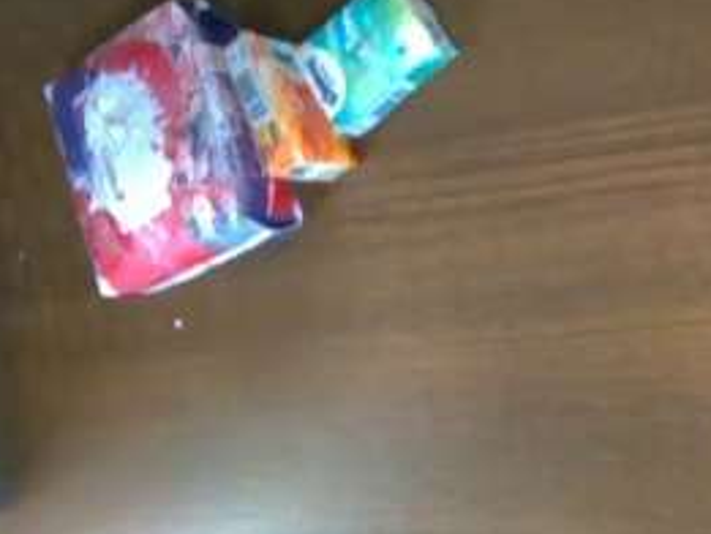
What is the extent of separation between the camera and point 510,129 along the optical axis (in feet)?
1.50

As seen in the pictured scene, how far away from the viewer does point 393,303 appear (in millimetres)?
502

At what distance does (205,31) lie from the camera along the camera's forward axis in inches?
20.36

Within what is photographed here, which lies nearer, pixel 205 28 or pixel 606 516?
pixel 606 516

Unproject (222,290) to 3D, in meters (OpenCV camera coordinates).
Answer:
(-0.080, 0.015, 0.573)

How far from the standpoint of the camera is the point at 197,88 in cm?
50.6

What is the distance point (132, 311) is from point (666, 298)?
360mm

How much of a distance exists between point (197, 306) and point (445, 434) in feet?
0.62

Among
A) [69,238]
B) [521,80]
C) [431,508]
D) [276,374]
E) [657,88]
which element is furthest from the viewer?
[69,238]

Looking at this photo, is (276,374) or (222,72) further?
(276,374)

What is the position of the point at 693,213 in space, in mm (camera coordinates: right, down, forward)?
(161, -26, 404)

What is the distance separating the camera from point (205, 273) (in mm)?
581

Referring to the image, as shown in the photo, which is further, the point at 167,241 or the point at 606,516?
the point at 167,241

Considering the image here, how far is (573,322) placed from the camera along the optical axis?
1.444 feet

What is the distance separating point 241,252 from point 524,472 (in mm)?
206

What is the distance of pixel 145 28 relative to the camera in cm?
52.7

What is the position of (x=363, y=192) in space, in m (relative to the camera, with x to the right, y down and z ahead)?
(0.007, -0.042, 0.511)

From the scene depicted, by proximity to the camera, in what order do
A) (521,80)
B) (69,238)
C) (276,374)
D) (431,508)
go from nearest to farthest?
(521,80) < (431,508) < (276,374) < (69,238)

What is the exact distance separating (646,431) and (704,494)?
0.04 m

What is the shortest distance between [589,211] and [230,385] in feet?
0.85

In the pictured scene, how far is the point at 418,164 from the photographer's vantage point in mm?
491

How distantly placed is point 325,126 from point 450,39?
0.266ft

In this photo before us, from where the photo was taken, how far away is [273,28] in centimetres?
54.5
